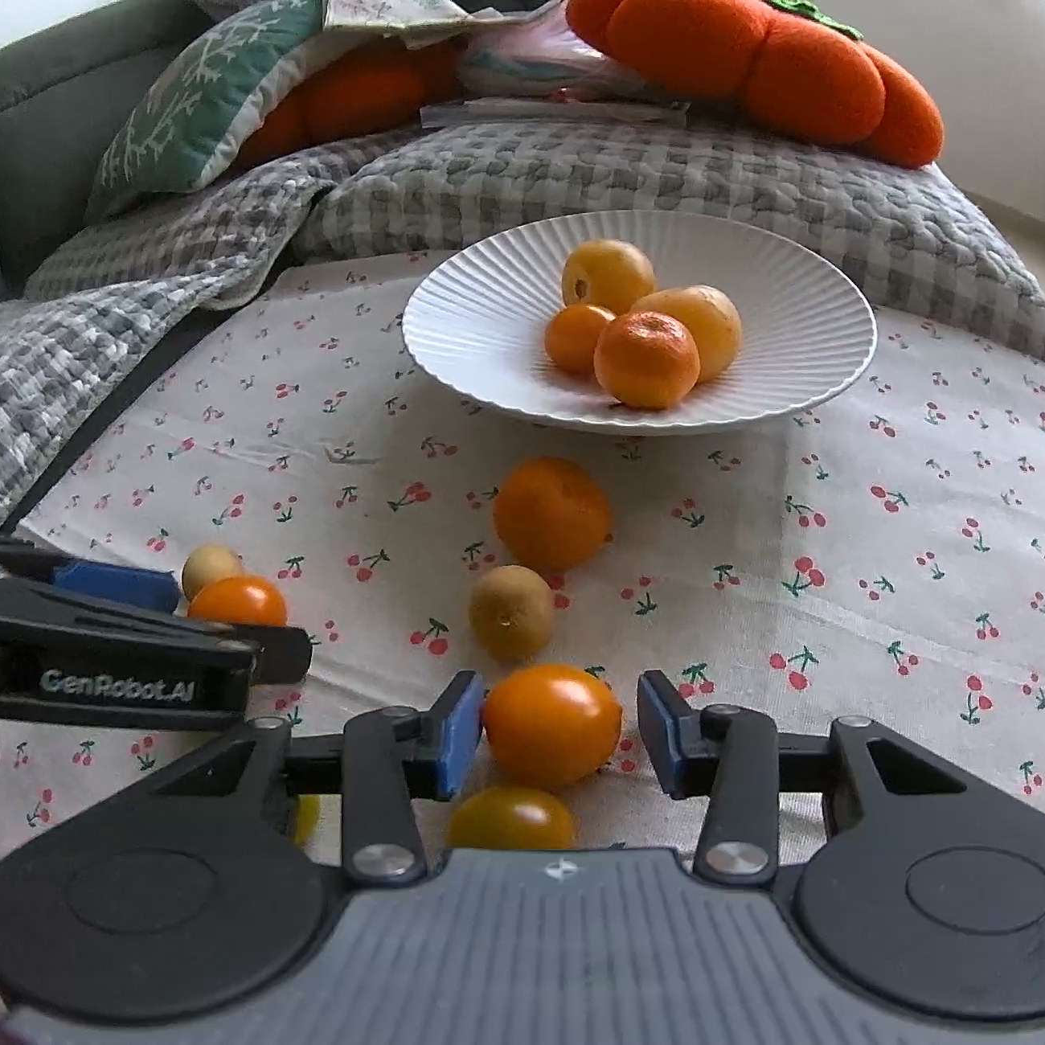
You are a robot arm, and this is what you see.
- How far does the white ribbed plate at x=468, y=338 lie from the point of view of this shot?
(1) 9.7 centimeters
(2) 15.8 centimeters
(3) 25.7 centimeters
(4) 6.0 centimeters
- 3
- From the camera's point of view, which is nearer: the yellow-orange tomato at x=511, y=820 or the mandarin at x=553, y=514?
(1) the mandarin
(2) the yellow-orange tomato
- 2
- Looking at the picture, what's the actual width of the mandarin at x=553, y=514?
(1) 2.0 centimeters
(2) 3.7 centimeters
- 2
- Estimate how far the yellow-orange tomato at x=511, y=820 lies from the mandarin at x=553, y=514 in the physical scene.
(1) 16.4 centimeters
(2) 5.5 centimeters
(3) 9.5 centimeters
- 3
